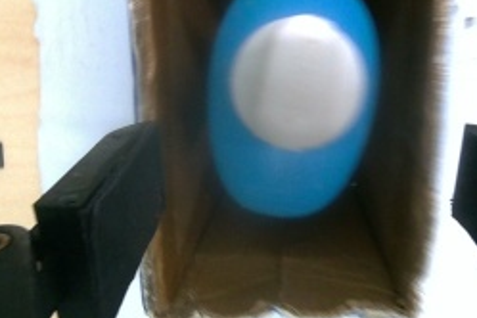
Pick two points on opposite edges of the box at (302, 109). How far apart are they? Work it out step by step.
True span ≈ 9.6 cm
Opposite edges: (142, 109), (437, 109)
Span in the image = 437 − 142 = 295 px
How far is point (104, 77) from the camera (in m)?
0.305
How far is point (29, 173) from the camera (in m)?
0.334
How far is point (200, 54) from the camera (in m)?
0.204
